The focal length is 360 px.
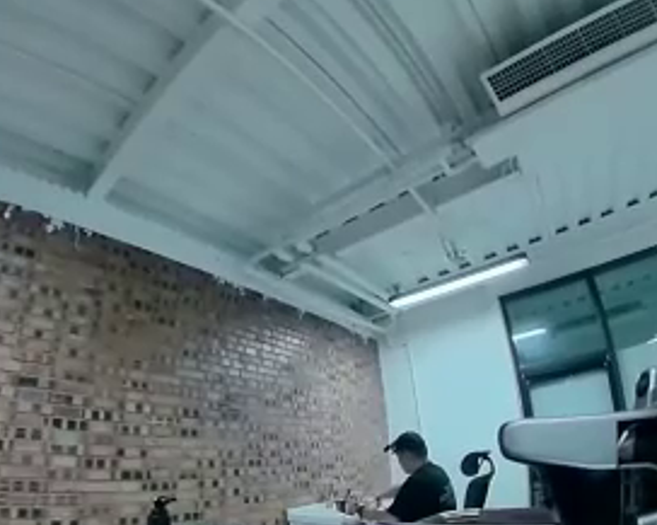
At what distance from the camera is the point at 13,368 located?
1.805 m

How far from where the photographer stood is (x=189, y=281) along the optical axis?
3.630 metres

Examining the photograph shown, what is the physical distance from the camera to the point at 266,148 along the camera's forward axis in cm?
346.7

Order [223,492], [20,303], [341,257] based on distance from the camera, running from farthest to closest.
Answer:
[341,257]
[223,492]
[20,303]

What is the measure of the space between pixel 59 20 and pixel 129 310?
93.52 inches

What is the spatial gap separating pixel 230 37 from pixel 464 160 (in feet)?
7.307

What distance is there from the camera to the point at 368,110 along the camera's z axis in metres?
3.327

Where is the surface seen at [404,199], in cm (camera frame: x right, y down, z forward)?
(89.1, -73.1, 453.1)

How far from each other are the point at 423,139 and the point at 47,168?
3572mm

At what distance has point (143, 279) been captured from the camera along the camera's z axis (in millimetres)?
3134

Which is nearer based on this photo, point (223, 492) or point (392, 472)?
point (223, 492)

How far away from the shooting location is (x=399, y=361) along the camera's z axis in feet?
21.894

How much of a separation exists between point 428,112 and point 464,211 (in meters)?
1.850

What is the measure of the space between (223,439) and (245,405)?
0.494 metres

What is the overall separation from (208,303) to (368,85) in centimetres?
256.0

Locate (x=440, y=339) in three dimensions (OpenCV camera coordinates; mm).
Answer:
(1979, 1279, 6517)

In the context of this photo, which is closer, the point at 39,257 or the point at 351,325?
the point at 39,257

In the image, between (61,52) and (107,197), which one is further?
(107,197)

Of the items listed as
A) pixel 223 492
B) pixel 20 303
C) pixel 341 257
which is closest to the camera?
pixel 20 303

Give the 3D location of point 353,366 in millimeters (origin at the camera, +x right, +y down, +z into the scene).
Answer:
(463, 1675, 6014)

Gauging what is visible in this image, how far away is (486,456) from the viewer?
3.492 metres

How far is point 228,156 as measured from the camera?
3432mm

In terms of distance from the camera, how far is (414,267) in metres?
6.130
